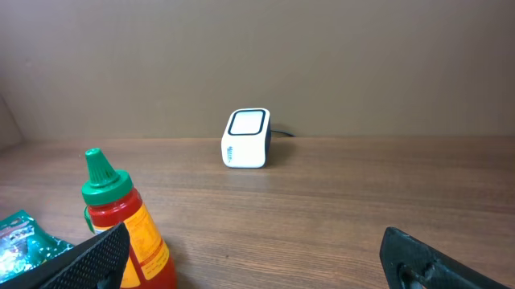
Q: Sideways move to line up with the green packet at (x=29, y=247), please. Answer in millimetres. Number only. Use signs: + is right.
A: -310
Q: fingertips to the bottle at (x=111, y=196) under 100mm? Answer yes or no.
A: No
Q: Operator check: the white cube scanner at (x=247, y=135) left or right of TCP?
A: left
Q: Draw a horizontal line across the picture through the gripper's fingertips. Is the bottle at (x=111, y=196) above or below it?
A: Above
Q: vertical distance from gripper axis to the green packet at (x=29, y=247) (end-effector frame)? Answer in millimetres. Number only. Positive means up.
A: -206
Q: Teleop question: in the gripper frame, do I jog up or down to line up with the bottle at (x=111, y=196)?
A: down
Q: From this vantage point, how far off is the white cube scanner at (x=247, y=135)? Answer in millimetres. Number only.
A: 517
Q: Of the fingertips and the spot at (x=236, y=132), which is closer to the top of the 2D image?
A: The spot at (x=236, y=132)
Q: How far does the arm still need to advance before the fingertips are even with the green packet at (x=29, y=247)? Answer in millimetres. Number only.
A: 189
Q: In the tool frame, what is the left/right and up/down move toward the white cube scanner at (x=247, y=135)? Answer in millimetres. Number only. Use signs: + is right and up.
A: (-18, -128)
